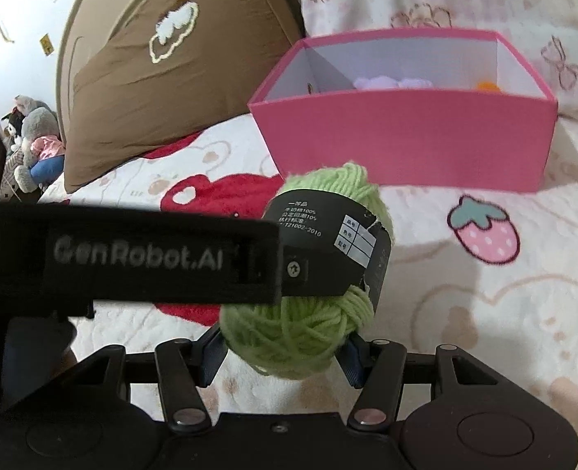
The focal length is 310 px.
1. Can you see whether the spot at (523,333) or the spot at (248,166) is farther from the camera?
The spot at (248,166).
2. in the picture how much farther away the spot at (454,355) is than the spot at (154,427)
In millimeters, please.
~33 millimetres.
3. Which of these two is further from the camera: the spot at (200,142), the spot at (450,349)?
The spot at (200,142).
4. What's the distance from my viewpoint to the spot at (280,33)? In millimeters, please.
~421 millimetres.
5. The spot at (523,333) is how far from the spot at (154,427)? In millimeters, please.
~226 millimetres.
